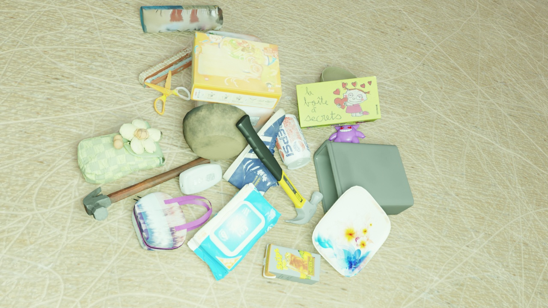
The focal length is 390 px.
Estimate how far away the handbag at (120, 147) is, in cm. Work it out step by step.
Opposite edges: (78, 163), (162, 136)
True size parallel to the image plane ≈ 19.7 cm
Size in the image = √((162 - 78)² + (163 - 136)²) = 88 px
Distance = focal length · true size / size in the image = 390 · 19.7 / 88 = 87.3 cm
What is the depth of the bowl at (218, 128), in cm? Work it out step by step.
Opposite edges: (184, 137), (244, 137)
True size parallel to the image plane ≈ 14.3 cm
Size in the image = 244 - 184 = 60 px
Distance = focal length · true size / size in the image = 390 · 14.3 / 60 = 93.0 cm
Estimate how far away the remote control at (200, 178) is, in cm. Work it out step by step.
Opposite edges: (179, 185), (222, 171)
True size parallel to the image plane ≈ 10.6 cm
Size in the image = √((222 - 179)² + (185 - 171)²) = 45 px
Distance = focal length · true size / size in the image = 390 · 10.6 / 45 = 91.9 cm
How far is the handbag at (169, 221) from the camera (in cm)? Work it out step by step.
Opposite edges: (131, 215), (210, 215)
True size parallel to the image plane ≈ 17.6 cm
Size in the image = 210 - 131 = 79 px
Distance = focal length · true size / size in the image = 390 · 17.6 / 79 = 86.9 cm
